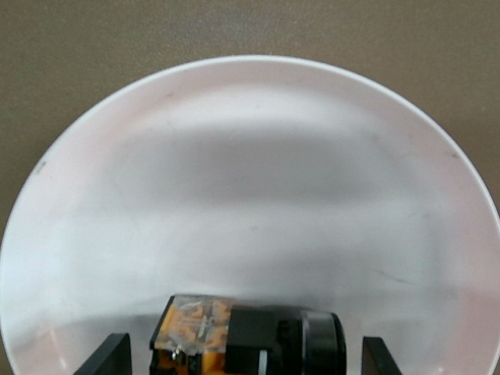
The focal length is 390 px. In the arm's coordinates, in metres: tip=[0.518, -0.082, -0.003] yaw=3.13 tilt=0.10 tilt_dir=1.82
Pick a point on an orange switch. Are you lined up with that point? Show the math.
Orange switch: at (243, 356)
Spot straight below the gripper: (249, 346)
Error right in the picture: about 0.000 m
Error up in the picture: about 0.016 m (as if seen from straight overhead; perspective puts the point's pixel below the landing spot)
Picture right, in the arm's axes = (cos(yaw), sin(yaw)) = (cos(3.13), sin(3.13)) = (-1.000, 0.012)
Picture up, in the arm's axes = (-sin(yaw), cos(yaw)) = (-0.012, -1.000)
Move = error right * picture right + error up * picture up = 0.000 * (-1.000, 0.012) + 0.016 * (-0.012, -1.000) = (0.000, -0.016) m
Goal = tip + move = (0.518, -0.082) + (0.000, -0.016) = (0.518, -0.098) m
Distance to move = sqrt(0.000^2 + (-0.016)^2) = 0.016 m
Lined up (within 0.02 m)? 0.016 < 0.02, so yes
